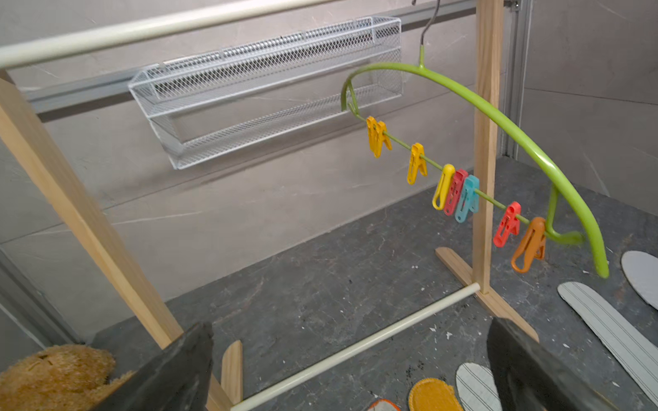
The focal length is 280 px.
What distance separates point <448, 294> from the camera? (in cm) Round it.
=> around 50 cm
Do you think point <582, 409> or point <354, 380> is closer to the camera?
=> point <582, 409>
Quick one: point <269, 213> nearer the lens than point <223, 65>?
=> no
